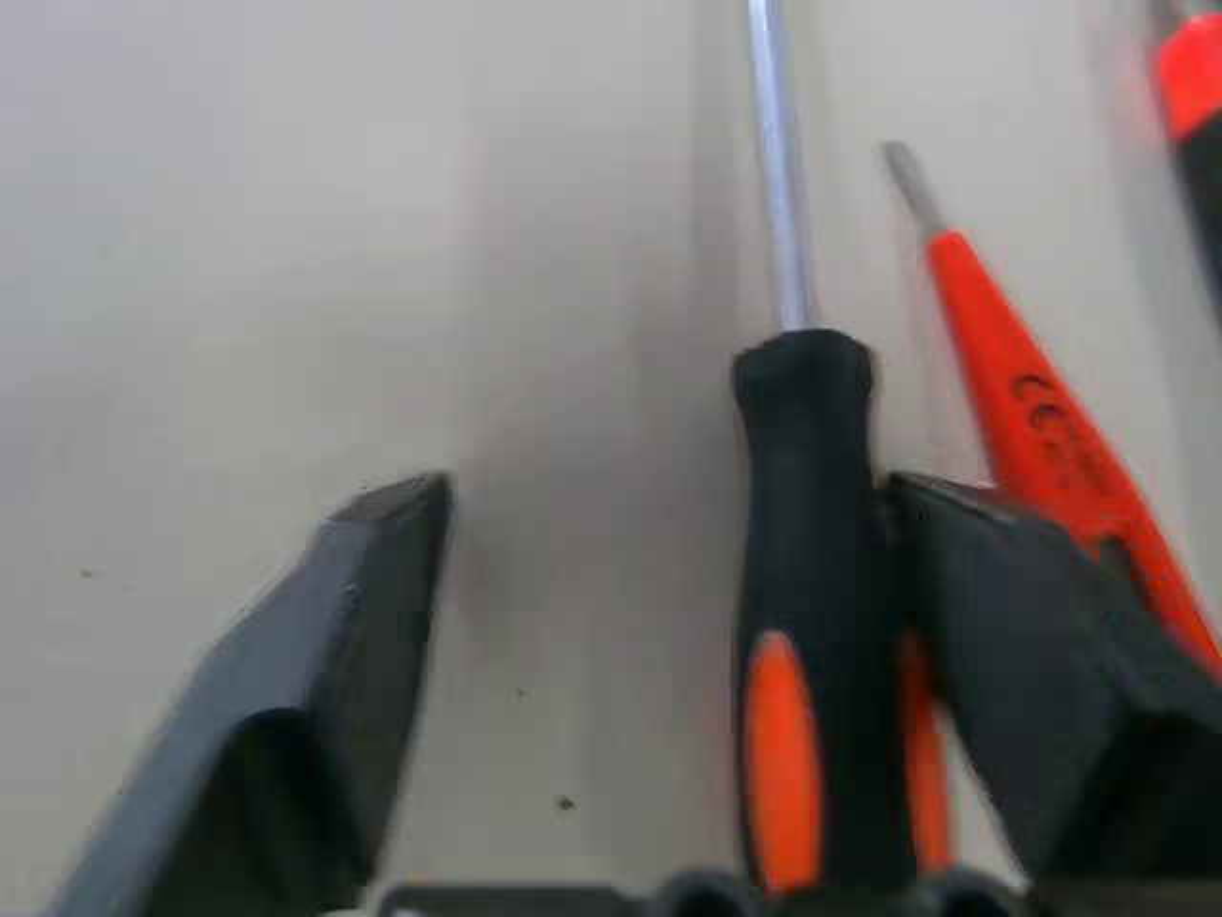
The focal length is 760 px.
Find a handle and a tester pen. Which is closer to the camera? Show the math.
Handle: at (814, 612), depth ≈ 8.7 cm
Tester pen: at (1039, 430), depth ≈ 10.8 cm
Depths: 8.7 < 10.8
Closer to the camera: handle
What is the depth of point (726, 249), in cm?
11.6
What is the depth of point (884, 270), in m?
0.117
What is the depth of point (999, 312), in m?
0.114
